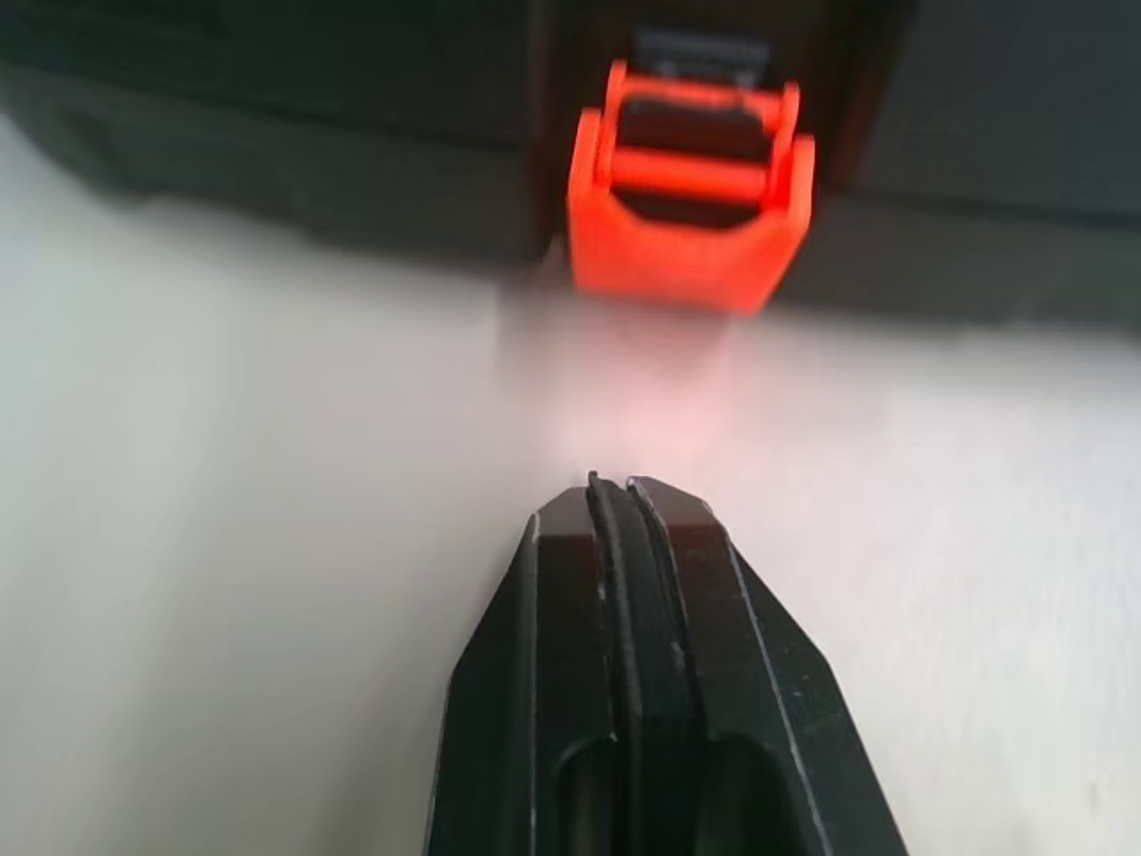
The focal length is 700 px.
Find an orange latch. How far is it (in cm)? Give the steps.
Location: (628, 254)
Opposite edges: (571, 173), (810, 203)
Apparent size = √((810 − 571)² + (203 − 173)²) = 241 px
Actual size ≈ 2.7 cm
Distance = focal length × actual size / apparent size = 700 × 2.7 / 241 = 7.8 cm
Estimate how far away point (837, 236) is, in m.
0.091
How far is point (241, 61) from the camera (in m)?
0.081
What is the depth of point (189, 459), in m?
0.102
